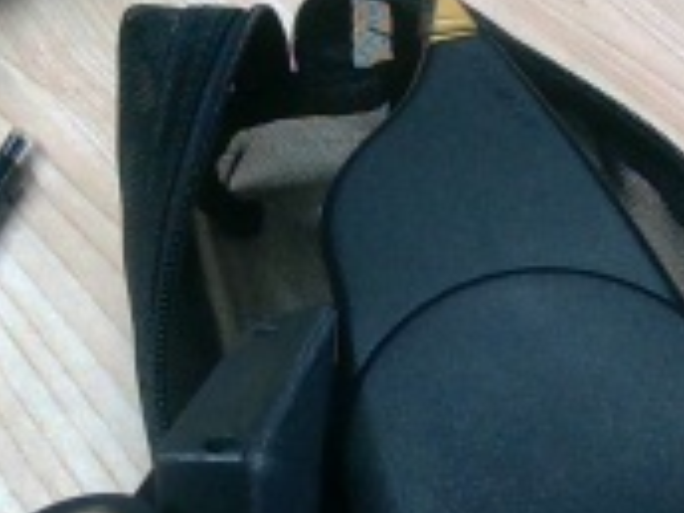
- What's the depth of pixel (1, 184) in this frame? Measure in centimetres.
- 22.2 cm
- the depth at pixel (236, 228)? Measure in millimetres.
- 220 mm
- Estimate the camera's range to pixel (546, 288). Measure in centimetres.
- 9.6 cm
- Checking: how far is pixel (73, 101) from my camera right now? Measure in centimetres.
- 24.9 cm
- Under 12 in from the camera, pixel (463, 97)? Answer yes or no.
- yes
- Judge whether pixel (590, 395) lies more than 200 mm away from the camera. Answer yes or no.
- no
